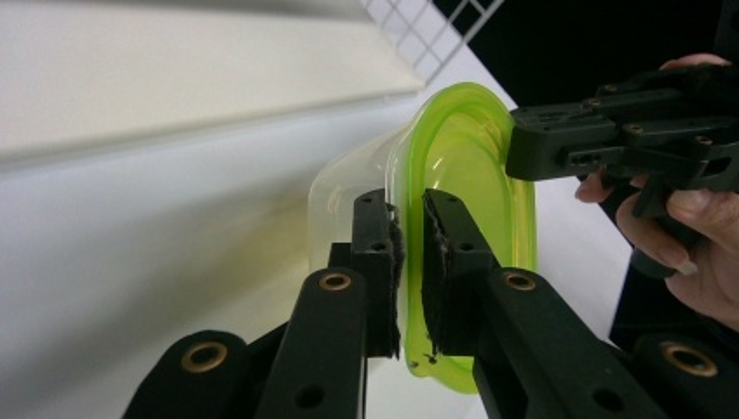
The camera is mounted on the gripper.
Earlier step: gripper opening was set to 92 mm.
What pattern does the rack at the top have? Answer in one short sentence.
It has a grid pattern of crossing bars.
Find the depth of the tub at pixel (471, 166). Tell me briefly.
The distance from the camera to the tub at pixel (471, 166) is 16.6 centimetres.
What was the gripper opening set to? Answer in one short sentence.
The gripper opening was set to 92 mm.
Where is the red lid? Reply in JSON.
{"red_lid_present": false, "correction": "The lid is lime green, and it is on the container near the gripper jaws."}
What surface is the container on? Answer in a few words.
A plain white surface
